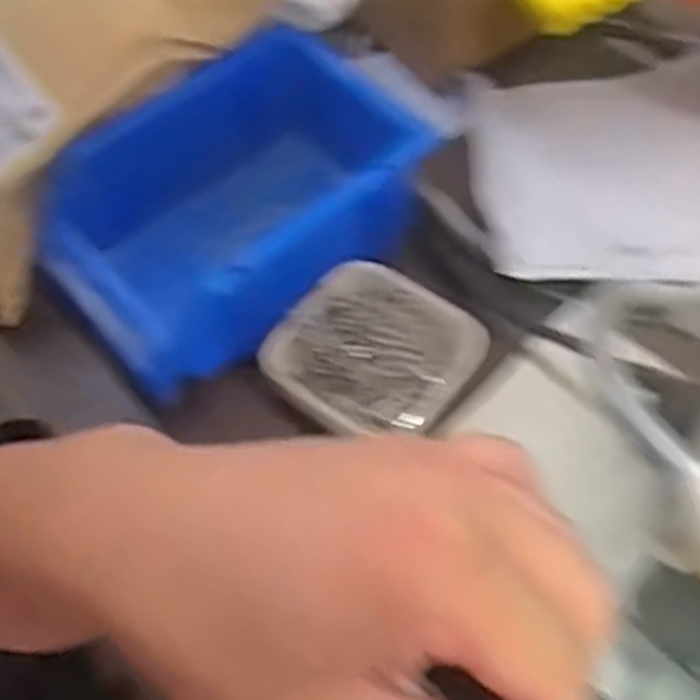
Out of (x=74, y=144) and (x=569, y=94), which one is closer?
(x=74, y=144)

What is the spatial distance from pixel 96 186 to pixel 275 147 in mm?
122

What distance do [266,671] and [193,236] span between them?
13.83 inches

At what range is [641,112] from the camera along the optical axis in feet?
1.870

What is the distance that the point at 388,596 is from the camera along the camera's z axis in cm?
21.0

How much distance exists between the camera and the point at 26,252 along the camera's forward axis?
0.463 meters

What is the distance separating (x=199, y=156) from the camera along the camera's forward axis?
0.504m

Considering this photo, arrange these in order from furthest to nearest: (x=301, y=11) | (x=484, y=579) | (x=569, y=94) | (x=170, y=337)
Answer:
(x=569, y=94) → (x=301, y=11) → (x=170, y=337) → (x=484, y=579)

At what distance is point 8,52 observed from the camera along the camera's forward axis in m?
0.441

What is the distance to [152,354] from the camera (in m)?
0.446

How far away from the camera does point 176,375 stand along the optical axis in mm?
457

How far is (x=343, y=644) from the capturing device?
21.5cm

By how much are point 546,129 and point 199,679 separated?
17.13 inches

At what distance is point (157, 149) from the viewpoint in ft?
1.571

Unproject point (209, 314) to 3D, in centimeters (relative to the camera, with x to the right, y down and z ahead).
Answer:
(-6.8, -1.7, 44.5)

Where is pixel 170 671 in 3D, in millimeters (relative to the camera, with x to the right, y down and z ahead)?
(-44, 77, 229)

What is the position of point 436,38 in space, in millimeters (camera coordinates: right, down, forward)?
(52, -188, 555)

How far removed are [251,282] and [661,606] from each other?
0.226 metres

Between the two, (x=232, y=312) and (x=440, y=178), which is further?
(x=440, y=178)

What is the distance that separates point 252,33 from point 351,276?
0.454ft

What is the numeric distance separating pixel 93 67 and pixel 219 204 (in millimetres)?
113

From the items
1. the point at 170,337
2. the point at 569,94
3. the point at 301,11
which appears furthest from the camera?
the point at 569,94

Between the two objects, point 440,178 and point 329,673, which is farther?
point 440,178
